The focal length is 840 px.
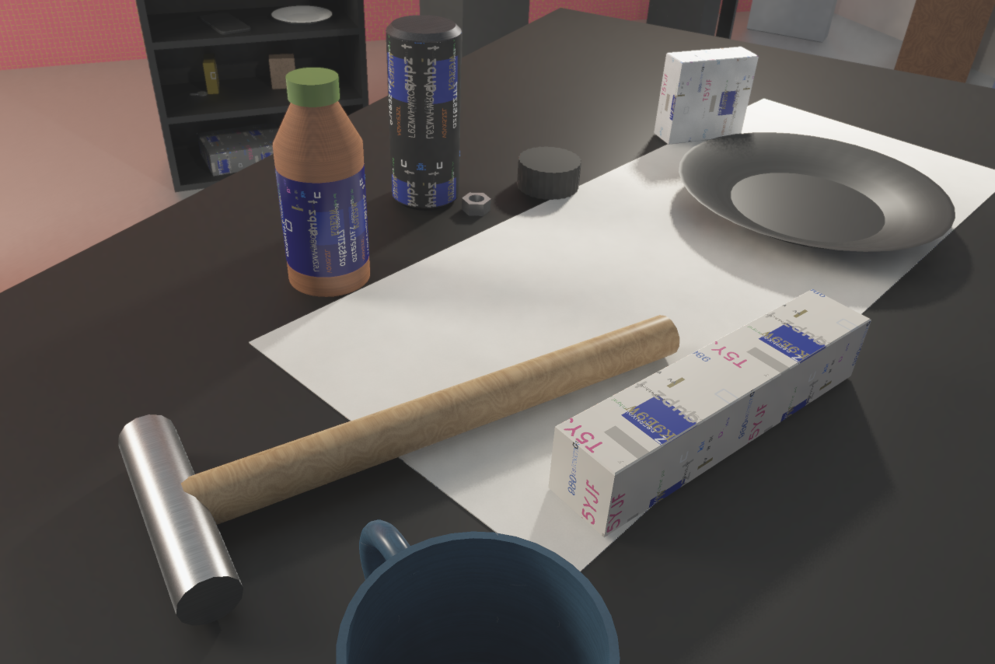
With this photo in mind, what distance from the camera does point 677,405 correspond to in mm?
405

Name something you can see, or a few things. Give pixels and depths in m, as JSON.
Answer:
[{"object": "nut", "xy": [476, 204], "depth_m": 0.638}, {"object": "box", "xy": [701, 409], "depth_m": 0.404}]

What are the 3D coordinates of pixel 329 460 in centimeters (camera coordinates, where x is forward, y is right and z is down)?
(39.6, -7.9, 6.1)

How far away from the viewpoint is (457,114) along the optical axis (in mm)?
616

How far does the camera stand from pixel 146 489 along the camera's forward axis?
37.3 cm

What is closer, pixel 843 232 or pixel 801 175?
pixel 843 232

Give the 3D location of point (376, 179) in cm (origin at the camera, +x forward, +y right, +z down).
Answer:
(68.8, -9.9, -12.5)

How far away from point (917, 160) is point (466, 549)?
2.150 ft

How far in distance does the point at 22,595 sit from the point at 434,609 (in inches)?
7.20

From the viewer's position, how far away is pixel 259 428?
442 millimetres

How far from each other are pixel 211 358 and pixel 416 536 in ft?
0.594

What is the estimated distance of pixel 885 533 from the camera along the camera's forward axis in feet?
1.316

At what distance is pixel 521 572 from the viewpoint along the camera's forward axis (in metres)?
0.296

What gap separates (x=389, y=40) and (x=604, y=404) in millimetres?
320

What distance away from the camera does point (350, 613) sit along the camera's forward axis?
10.38 inches

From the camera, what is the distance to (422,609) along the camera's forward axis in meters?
0.304

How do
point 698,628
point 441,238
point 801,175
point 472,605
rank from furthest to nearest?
1. point 801,175
2. point 441,238
3. point 698,628
4. point 472,605

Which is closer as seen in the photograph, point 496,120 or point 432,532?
point 432,532
